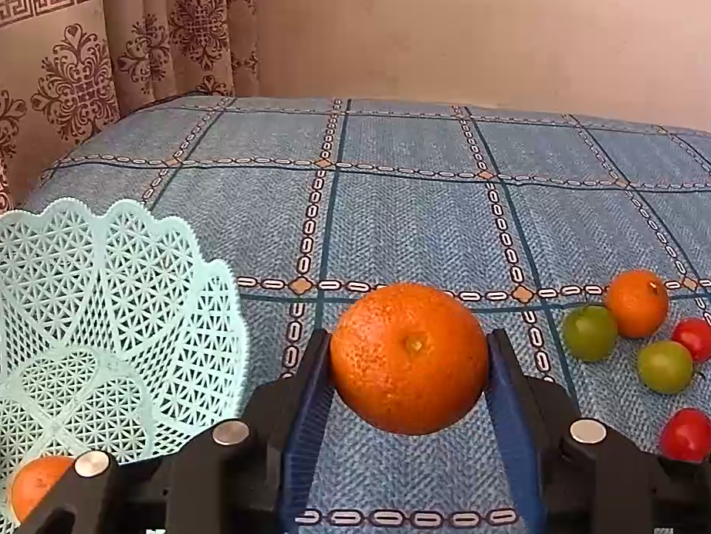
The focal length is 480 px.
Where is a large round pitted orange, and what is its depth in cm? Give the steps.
Location: (408, 357)
Edge pixels: (330, 352), (487, 365)
Apparent size = sqrt((487 - 330)^2 + (365 - 352)^2) = 158 px
True size: about 3.7 cm
Depth = focal length * true size / apparent size = 480 * 3.7 / 158 = 11.2 cm
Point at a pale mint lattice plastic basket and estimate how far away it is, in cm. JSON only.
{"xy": [49, 336], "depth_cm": 20.0}
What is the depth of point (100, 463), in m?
0.063
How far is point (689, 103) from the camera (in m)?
1.120
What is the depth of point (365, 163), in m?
0.370
